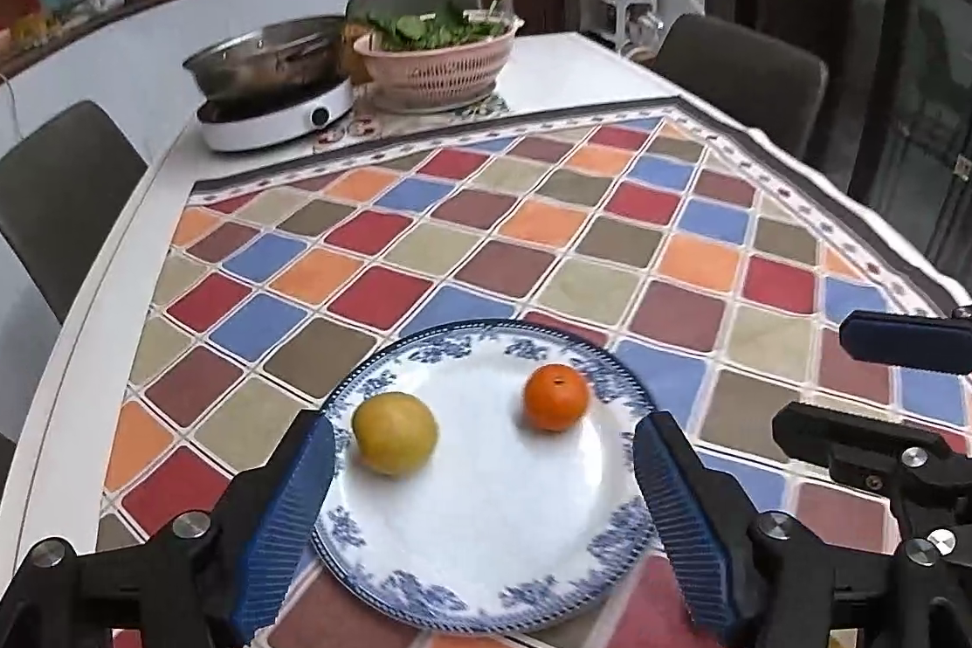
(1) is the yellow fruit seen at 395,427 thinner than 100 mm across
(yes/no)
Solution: Yes.
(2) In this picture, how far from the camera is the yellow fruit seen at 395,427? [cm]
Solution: 28.2 cm.
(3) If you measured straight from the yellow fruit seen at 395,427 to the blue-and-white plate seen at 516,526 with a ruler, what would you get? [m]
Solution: 0.085 m.
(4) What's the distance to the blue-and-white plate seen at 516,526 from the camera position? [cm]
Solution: 26.9 cm.
